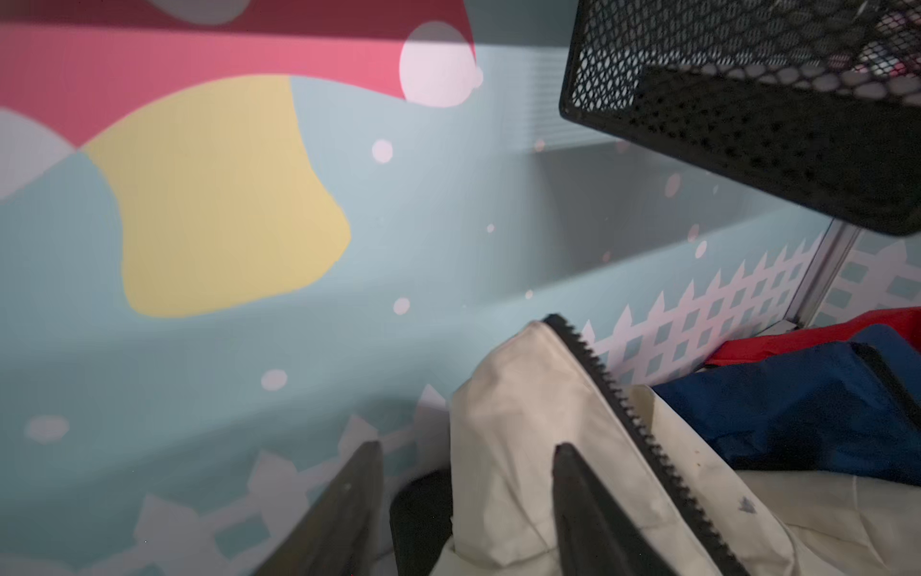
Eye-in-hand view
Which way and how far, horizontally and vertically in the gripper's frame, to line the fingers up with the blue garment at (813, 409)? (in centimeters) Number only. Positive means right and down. 26.7, 10.6
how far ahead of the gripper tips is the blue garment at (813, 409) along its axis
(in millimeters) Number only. 115
